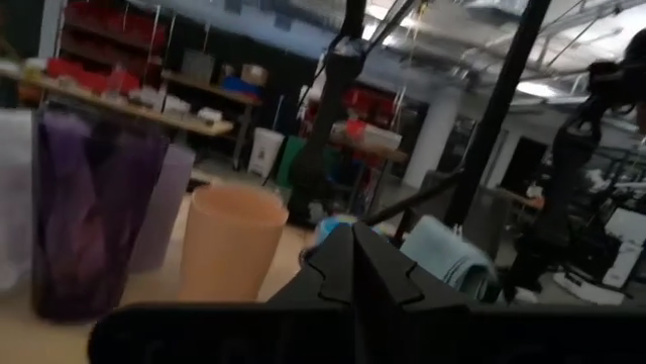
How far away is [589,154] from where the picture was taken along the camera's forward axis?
77.2 centimetres

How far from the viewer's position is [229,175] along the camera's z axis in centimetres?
485.2

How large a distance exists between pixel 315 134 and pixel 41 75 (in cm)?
265.4

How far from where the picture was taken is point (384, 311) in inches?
2.68

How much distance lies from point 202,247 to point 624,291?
185.18 inches

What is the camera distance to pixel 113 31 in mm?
4857

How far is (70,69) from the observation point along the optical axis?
8.437 ft

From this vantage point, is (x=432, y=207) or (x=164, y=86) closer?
(x=432, y=207)

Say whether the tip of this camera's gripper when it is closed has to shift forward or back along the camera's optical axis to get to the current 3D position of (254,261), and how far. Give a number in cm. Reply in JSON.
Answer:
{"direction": "forward", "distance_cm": 16.4}

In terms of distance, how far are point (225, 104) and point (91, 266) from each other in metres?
5.825

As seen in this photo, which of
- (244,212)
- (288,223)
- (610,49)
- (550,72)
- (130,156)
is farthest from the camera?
(550,72)

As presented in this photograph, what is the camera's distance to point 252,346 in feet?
0.116

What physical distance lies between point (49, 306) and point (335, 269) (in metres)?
0.299

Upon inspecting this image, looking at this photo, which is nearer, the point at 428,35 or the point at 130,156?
the point at 130,156

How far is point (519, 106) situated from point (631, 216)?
9.692ft

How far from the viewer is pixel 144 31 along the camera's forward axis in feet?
17.484

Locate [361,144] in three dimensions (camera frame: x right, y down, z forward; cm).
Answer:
(30.7, -34.8, 274.7)

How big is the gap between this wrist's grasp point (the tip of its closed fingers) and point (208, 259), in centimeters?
18.5

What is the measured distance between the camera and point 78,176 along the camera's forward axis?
23.6 cm

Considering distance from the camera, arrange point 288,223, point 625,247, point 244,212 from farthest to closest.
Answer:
point 625,247 → point 288,223 → point 244,212

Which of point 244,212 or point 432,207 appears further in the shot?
point 432,207

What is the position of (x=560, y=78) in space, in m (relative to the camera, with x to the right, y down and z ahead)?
(3.740, -1.702, 5.133)

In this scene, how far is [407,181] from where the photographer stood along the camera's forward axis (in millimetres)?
6141

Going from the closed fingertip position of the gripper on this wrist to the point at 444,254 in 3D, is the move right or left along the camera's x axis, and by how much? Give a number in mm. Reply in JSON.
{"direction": "right", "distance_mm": 102}

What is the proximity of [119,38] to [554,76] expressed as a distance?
6.747 meters

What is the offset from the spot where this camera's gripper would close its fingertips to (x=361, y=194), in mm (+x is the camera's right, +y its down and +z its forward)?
(439, 90, 3909)

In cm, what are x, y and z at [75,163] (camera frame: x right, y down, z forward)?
(-17.9, -1.6, 23.2)
